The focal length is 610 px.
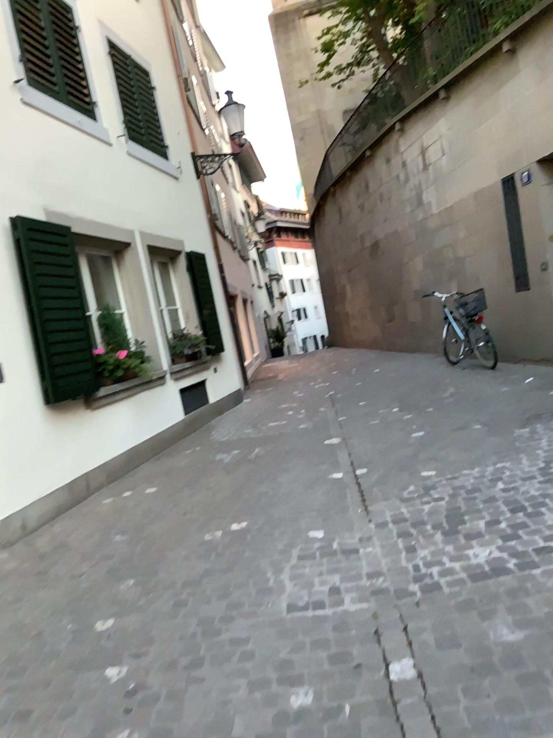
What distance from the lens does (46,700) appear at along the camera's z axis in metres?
2.36

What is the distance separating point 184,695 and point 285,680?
14.7 inches

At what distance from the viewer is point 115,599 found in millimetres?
3148

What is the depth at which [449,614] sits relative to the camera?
8.20ft

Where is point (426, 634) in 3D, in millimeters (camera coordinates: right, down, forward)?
(589, 1064, 2389)

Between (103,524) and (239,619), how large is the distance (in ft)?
6.36

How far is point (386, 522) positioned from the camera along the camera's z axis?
3641 mm

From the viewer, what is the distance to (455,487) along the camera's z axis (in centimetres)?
394

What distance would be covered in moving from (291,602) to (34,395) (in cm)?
292

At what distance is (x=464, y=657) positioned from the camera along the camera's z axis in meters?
2.19

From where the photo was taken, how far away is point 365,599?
2762 millimetres

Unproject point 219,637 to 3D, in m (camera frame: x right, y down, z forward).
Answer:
(-0.24, 1.18, 2.62)

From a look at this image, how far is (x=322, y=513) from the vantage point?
13.1 feet

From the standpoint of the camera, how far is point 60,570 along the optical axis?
12.0 feet

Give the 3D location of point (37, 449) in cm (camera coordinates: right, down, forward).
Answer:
(-184, 69, 474)
